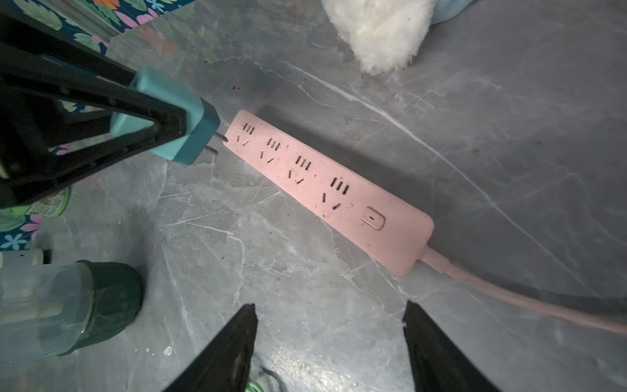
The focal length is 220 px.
1. If the pink power strip were moved halfway toward the teal plug adapter, would it then be right of the teal plug adapter in the camera's view?
yes
2. Suppose the gripper grabbed at its current spot and missed the teal plug adapter; from the camera's view, was the teal plug adapter to the right or left of the miss?
left
3. Sweeping the prongs farther from the pink power strip: fingers go on which side of the prongs, right or left, in the camera view?
right
4. If the prongs were slid right in the camera's view with the gripper held still, would the two get closer?
yes
5. Would a stick that only spans the distance from the camera to the teal plug adapter be long enough to touch the prongs from the camera?
no
